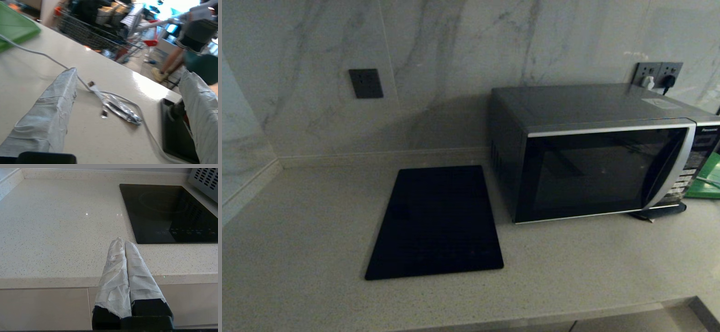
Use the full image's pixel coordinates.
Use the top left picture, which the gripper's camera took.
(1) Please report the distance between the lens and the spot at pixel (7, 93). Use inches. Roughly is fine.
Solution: 19
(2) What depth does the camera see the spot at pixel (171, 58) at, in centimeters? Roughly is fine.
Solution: 180
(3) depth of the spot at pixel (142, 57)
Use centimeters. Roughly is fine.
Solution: 237
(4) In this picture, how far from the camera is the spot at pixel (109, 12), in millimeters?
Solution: 1137
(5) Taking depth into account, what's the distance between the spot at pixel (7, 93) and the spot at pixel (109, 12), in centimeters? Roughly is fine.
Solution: 87
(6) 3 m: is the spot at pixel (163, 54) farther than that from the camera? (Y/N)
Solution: N.
